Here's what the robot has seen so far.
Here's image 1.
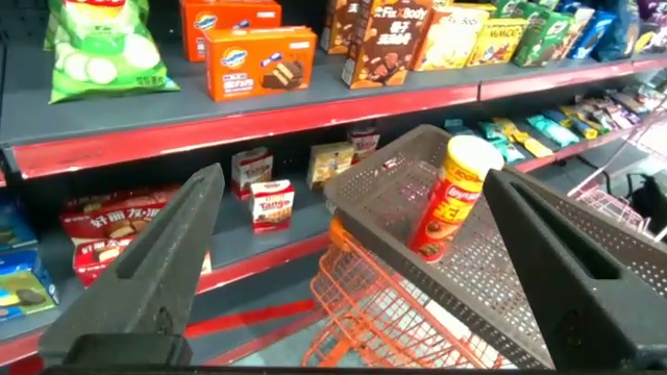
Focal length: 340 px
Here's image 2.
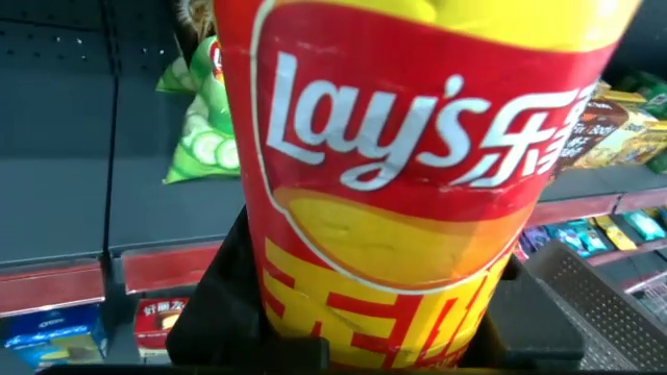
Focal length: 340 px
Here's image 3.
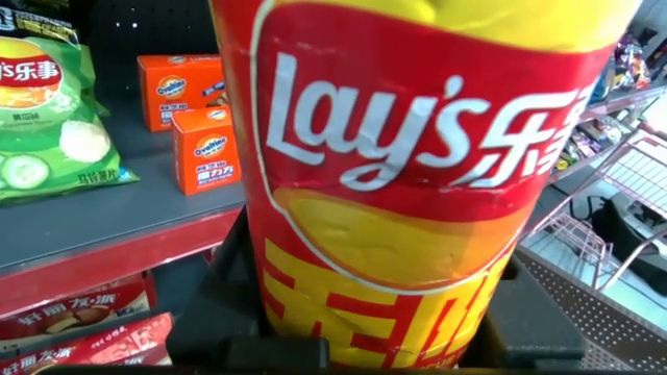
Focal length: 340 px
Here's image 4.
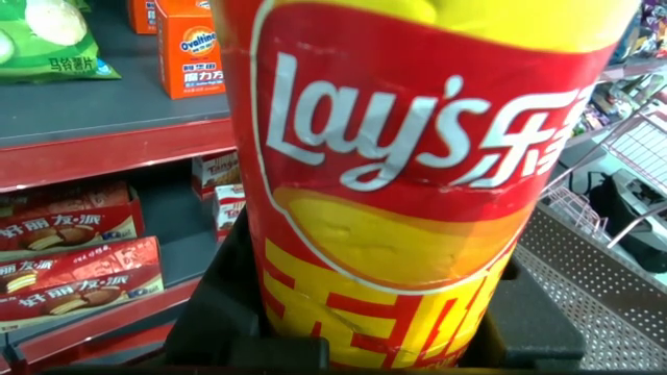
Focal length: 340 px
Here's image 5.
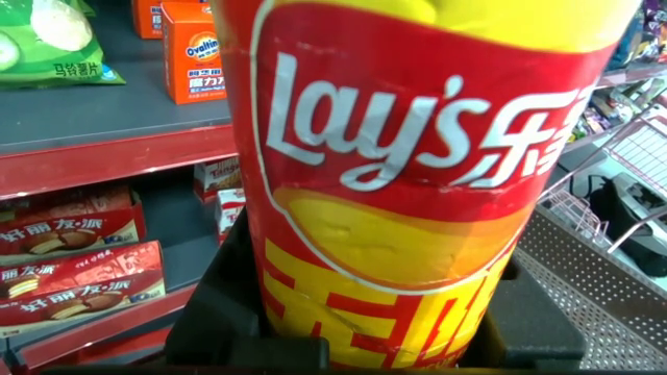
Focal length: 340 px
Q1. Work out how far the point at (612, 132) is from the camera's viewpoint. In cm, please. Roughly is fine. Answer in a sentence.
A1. The depth of the point at (612, 132) is 175 cm.

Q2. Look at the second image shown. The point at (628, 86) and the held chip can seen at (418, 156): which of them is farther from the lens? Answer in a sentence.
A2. Of the point at (628, 86) and the held chip can seen at (418, 156), the camera is farther from the point at (628, 86).

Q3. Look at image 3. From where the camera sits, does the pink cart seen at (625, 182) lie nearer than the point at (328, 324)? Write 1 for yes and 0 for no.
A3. 0

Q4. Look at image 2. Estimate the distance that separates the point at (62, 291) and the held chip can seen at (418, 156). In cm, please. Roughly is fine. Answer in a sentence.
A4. A string stretched from the point at (62, 291) to the held chip can seen at (418, 156) would measure 36 cm.

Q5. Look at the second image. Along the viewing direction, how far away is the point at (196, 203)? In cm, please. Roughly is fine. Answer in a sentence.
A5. The point at (196, 203) has a depth from the camera of 37 cm.

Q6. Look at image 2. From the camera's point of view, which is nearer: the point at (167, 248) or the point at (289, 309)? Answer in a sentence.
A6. Comparing the point at (167, 248) with the point at (289, 309), the nearer to the camera is the point at (289, 309).

